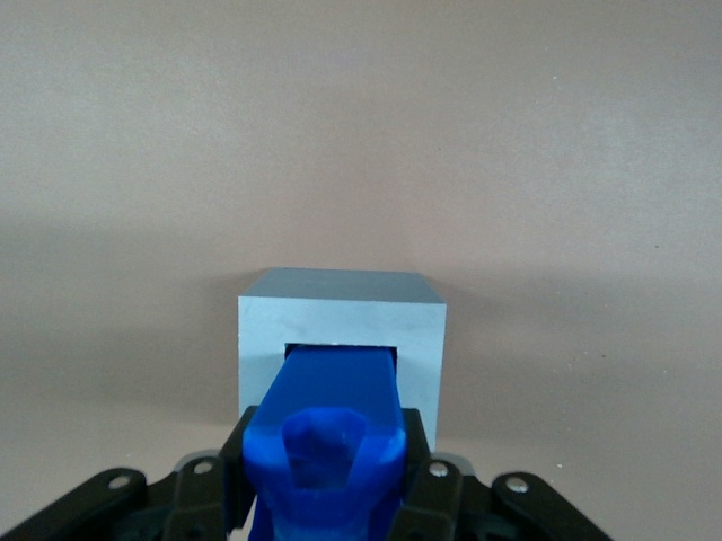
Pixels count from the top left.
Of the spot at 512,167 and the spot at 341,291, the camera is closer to the spot at 341,291.
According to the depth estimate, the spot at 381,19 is 0.242m from the camera.
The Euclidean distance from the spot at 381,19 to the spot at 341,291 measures 0.157m.
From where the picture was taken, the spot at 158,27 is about 0.238m away.
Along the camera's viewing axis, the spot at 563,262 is 0.271m out.
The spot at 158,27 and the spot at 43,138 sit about 0.091m from each other.
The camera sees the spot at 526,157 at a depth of 0.259m.
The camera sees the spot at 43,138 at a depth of 0.245m.
